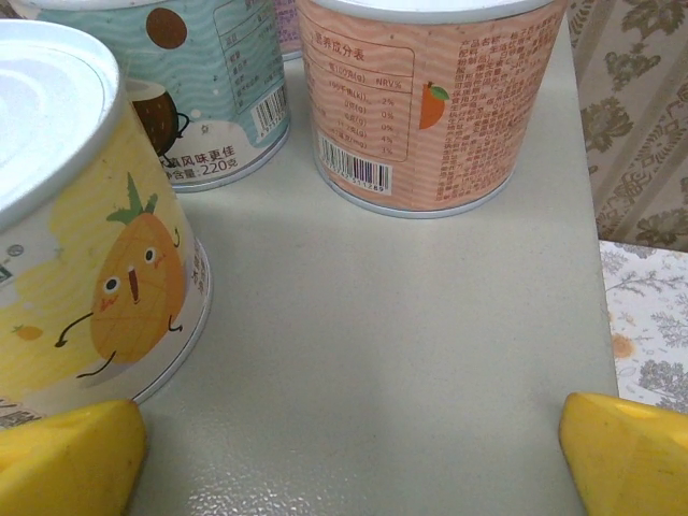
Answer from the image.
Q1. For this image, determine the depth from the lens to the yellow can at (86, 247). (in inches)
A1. It's about 2.9 in away.

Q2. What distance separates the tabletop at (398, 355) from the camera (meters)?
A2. Somewhere near 0.108 m.

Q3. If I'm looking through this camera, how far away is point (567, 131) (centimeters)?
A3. Somewhere near 15.9 cm.

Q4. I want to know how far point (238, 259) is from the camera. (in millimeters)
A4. It's 128 mm away.

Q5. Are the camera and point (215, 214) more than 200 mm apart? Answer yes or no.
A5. No.

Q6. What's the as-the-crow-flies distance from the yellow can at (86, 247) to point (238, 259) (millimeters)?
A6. Somewhere around 55 mm.

